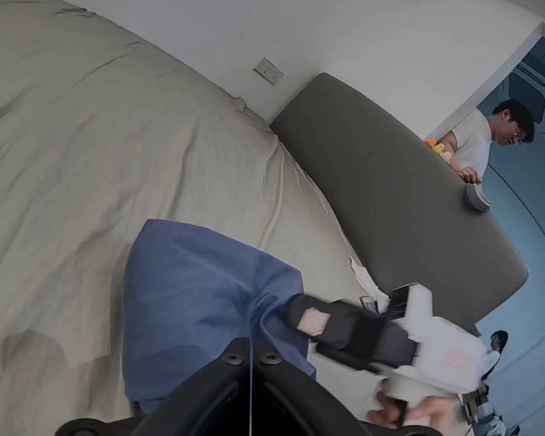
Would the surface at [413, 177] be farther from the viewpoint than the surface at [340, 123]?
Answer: no
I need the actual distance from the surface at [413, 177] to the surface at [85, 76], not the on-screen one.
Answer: about 40.8 inches
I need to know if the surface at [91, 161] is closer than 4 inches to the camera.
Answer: no
